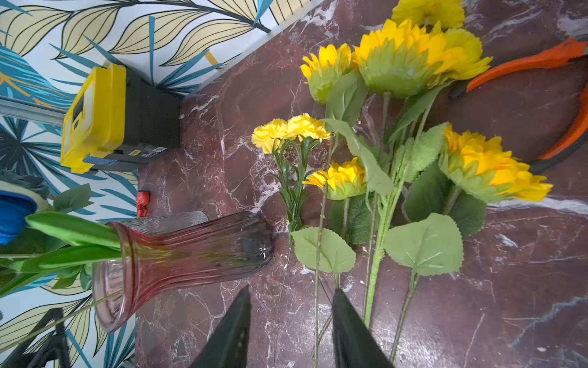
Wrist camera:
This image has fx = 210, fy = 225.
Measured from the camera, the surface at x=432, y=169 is 230 mm away.
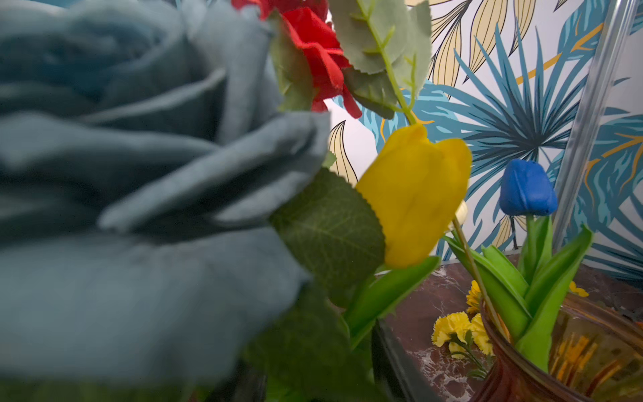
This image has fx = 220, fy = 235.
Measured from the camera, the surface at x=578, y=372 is 166 mm away.
